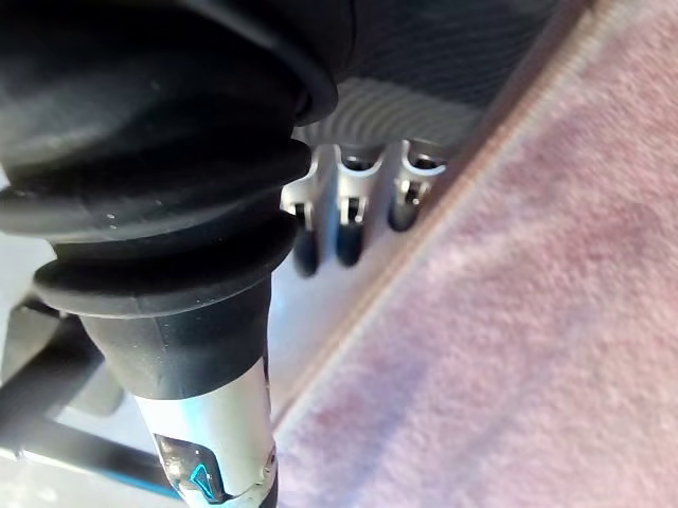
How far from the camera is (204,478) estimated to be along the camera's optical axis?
0.091 m

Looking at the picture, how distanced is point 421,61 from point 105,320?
7.7 centimetres

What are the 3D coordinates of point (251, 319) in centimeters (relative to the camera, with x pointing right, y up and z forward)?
(-1.8, -1.2, 7.2)

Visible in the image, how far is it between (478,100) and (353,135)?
1.21 inches

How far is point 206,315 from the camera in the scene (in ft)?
0.208

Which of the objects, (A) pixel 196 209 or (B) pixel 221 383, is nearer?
(A) pixel 196 209

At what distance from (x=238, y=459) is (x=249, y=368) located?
0.110 ft

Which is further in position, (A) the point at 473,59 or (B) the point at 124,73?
(A) the point at 473,59

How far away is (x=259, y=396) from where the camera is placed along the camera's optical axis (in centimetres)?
8.9

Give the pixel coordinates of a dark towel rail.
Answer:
(42,393)

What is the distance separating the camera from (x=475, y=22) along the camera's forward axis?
0.055 meters

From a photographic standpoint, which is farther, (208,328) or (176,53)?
(208,328)

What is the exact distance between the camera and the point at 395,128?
0.082 metres

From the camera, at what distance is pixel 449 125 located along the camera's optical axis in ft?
0.268

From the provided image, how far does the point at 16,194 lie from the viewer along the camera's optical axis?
0.047 meters

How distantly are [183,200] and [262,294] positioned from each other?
2.9cm

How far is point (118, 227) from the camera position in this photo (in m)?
0.048

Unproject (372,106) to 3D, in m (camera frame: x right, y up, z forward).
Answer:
(0.010, 0.036, 0.073)
